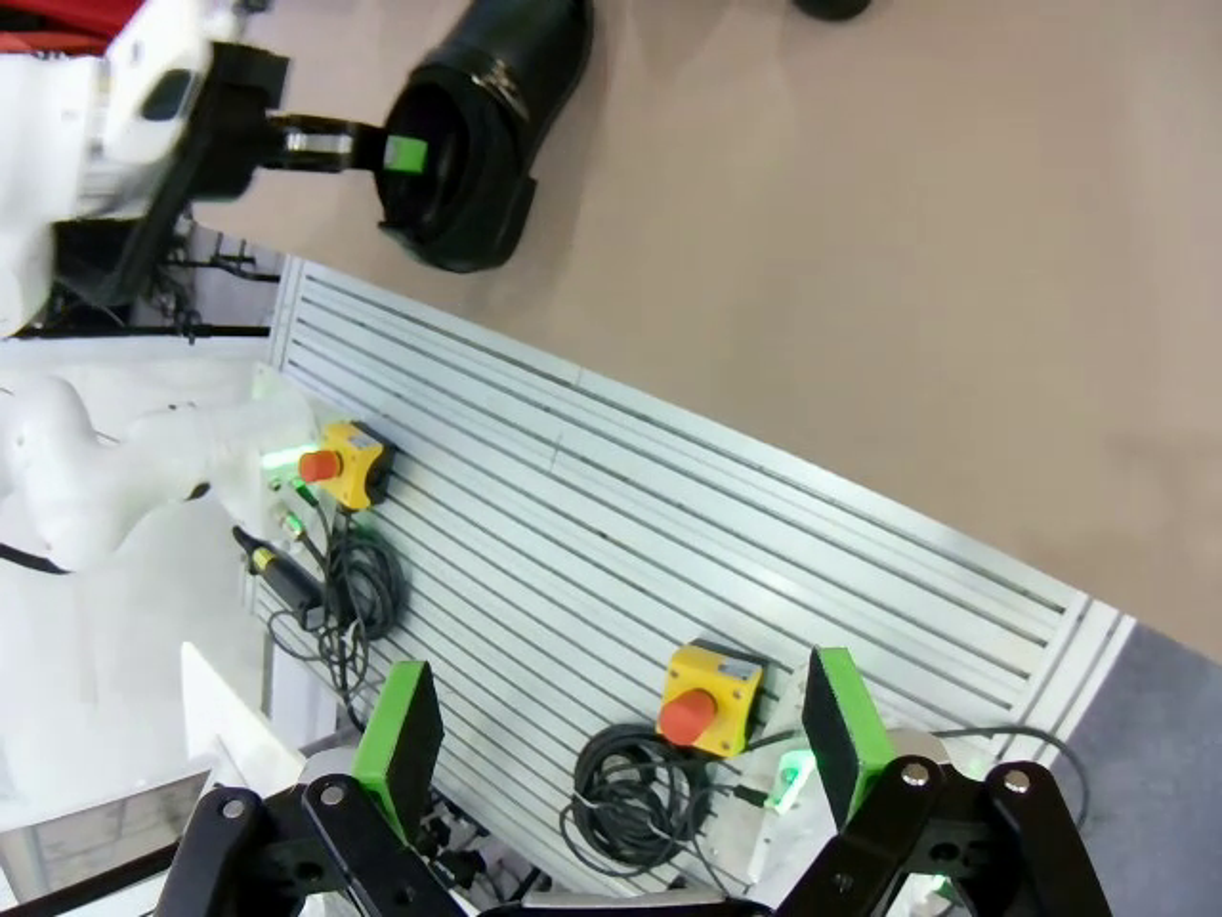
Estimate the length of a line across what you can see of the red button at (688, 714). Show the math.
Real size ≈ 4.9 cm
Opposite edges: (666, 737), (710, 694)
Size in the image = sqrt((710 - 666)^2 + (737 - 694)^2) = 62 px
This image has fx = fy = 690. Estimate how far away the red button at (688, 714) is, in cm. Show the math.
Distance from the camera = focal length * real size / size in the image = 690 * 4.9 / 62 = 54.5 cm
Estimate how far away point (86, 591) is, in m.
1.262
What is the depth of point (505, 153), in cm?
40.1
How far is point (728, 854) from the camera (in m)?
0.602
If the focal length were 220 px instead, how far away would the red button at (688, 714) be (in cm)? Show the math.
Distance from the camera = focal length * real size / size in the image = 220 * 4.9 / 62 = 17.4 cm
